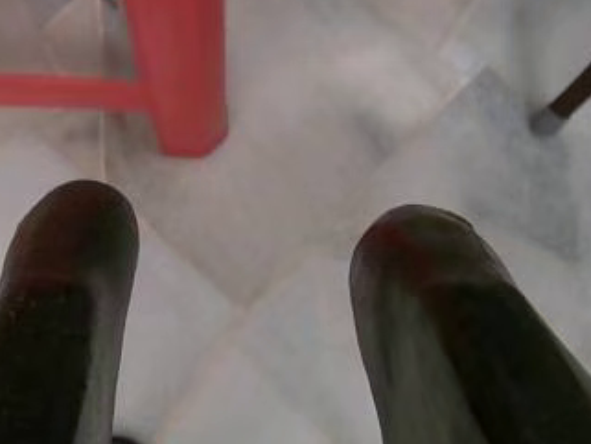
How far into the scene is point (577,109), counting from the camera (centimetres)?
Around 71.5 cm.
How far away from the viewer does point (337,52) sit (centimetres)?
Around 72.9 cm.
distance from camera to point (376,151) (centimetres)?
Around 71.7 cm.
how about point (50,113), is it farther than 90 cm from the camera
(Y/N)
N.
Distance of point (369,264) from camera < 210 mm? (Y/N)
Y.
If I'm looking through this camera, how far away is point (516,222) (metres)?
Around 0.730 m.
